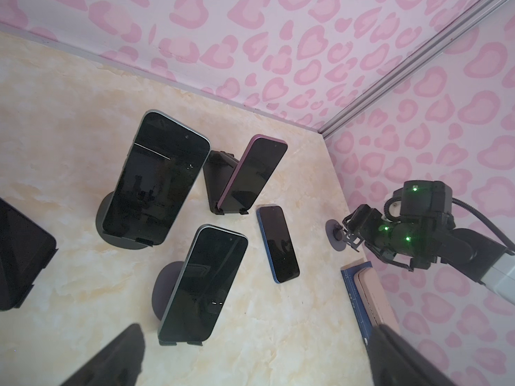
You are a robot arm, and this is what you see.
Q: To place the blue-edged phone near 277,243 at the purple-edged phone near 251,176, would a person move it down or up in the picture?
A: Up
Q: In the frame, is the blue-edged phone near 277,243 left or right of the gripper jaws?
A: Right
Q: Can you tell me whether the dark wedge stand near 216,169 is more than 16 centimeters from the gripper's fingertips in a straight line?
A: Yep
